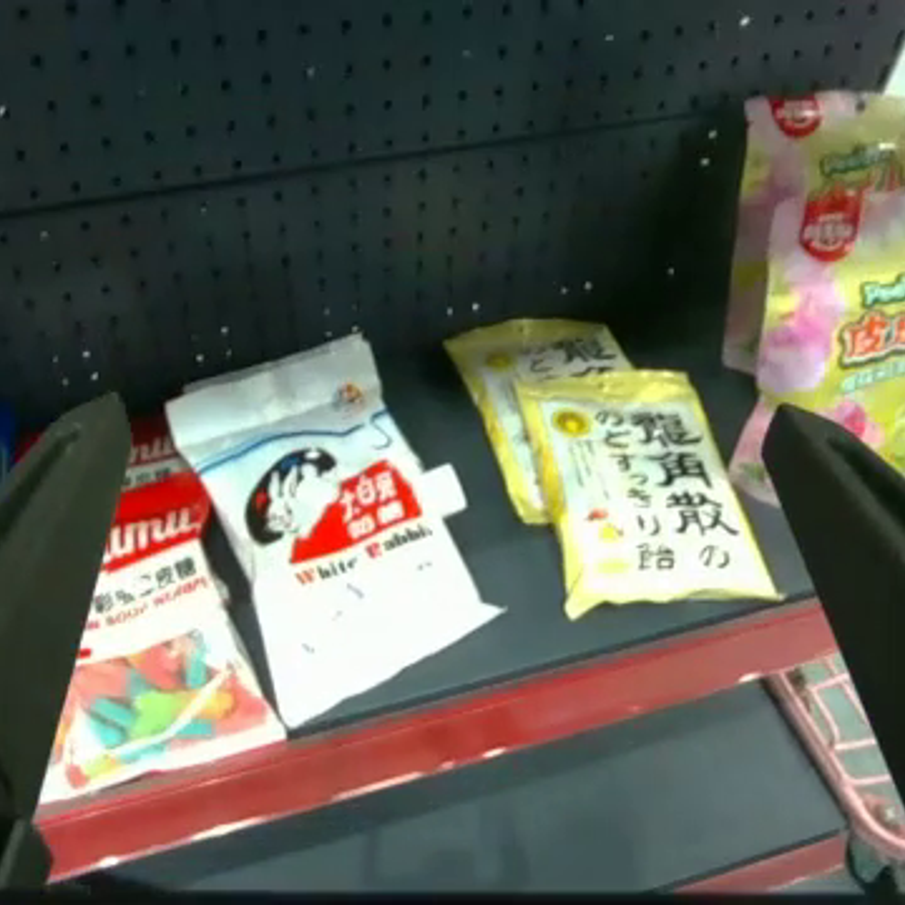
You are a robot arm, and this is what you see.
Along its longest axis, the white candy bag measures 213 mm.
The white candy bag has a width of 123 mm.
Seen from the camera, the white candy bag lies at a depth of 518 mm.
